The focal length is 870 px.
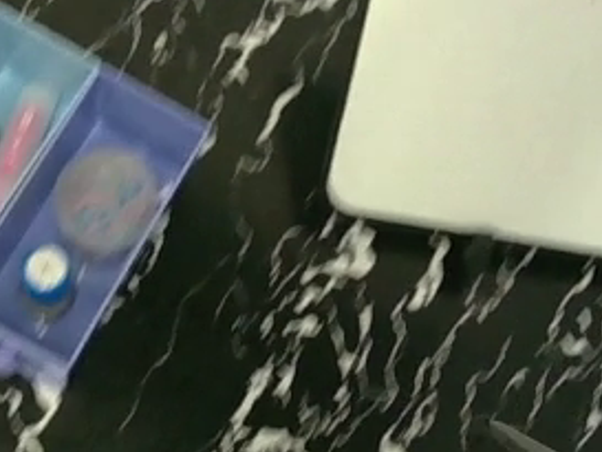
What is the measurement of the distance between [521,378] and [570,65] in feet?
0.65

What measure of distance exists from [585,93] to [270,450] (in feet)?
0.96

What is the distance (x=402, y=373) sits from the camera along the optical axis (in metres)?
0.56

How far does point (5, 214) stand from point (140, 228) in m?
0.08

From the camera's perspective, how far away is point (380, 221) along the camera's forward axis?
1.943 ft

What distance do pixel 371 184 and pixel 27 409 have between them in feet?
0.83

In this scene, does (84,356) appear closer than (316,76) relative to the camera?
Yes

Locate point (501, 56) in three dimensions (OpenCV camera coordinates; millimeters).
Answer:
(118, -100, 542)

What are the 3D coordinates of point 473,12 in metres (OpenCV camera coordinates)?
(0.099, -0.123, 0.531)

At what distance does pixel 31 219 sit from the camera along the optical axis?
515mm

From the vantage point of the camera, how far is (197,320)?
1.774 feet

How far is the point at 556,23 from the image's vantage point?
539 millimetres

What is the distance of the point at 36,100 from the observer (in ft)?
1.78

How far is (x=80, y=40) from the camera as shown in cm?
58.8

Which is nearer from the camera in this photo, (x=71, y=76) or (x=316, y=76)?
(x=71, y=76)

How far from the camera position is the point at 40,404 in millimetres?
501

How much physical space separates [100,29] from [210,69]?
79mm

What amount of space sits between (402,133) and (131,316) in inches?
7.97

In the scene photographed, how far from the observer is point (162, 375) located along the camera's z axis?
0.52 meters

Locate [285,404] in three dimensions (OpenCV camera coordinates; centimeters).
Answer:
(-1.0, 11.2, 53.5)
